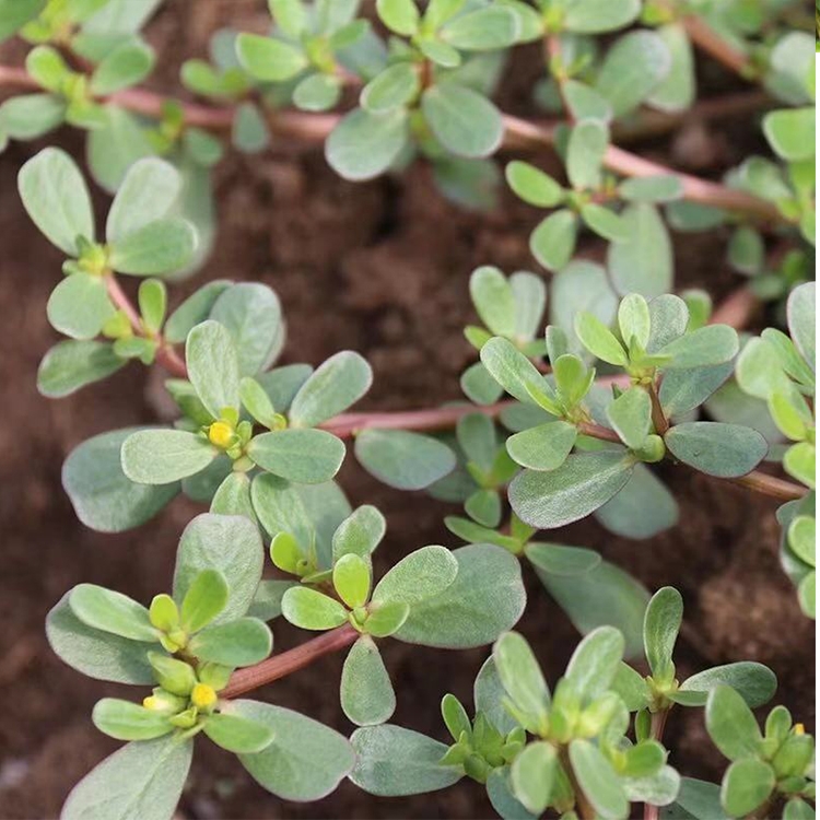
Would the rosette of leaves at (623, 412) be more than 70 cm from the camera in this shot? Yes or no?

no

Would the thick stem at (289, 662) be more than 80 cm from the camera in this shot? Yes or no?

no

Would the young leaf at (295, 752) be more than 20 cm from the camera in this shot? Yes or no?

yes

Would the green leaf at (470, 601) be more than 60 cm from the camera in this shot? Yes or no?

no

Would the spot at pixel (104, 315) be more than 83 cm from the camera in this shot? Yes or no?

no

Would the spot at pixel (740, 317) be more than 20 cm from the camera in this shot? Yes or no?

yes

